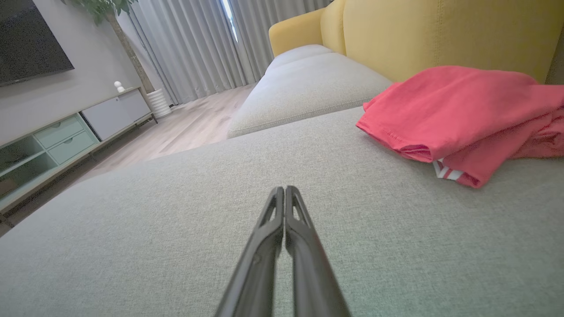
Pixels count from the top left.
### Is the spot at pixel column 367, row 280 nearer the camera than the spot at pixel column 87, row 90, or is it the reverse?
The spot at pixel column 367, row 280.

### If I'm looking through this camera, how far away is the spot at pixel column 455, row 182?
Approximately 20.1 centimeters.

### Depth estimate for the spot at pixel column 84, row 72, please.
Approximately 231.5 centimeters.

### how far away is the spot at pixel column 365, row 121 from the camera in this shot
Approximately 28.5 centimeters.

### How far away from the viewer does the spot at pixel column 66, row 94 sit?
Approximately 209.5 centimeters.

